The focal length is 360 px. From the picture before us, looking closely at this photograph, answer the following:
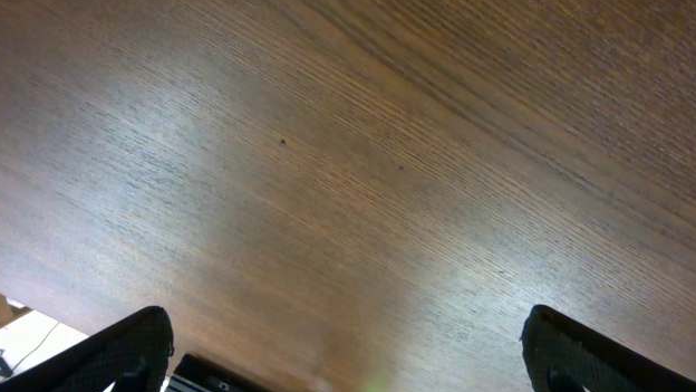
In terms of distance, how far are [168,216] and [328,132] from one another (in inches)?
5.41

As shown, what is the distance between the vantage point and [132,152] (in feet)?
0.753

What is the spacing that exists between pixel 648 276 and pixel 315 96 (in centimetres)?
20.6

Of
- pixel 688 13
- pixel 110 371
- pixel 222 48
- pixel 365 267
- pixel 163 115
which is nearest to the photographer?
pixel 110 371

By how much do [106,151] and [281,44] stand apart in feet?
0.476

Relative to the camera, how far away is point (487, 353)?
0.841 feet

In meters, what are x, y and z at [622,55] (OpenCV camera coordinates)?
(0.112, -0.058, 0.145)

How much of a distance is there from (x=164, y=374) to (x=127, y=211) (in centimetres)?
20.3

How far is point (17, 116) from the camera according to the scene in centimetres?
23.5

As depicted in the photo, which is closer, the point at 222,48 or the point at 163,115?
the point at 222,48

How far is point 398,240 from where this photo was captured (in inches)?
8.66

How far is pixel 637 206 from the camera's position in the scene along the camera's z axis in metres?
0.177

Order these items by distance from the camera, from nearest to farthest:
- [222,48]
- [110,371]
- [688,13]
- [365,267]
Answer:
[110,371] → [688,13] → [222,48] → [365,267]

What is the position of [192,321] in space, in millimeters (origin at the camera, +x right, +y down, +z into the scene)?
(-135, 109, 315)

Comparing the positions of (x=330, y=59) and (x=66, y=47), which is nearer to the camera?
(x=330, y=59)

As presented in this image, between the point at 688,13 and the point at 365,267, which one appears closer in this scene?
the point at 688,13

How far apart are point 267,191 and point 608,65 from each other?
18.2 cm

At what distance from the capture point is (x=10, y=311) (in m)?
1.261

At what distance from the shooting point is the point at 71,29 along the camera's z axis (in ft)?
0.635

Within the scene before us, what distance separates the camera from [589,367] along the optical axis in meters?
0.070

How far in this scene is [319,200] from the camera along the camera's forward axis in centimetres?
21.7

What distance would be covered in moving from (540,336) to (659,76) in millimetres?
131

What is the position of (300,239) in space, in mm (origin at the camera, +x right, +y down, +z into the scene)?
(-31, 28, 237)
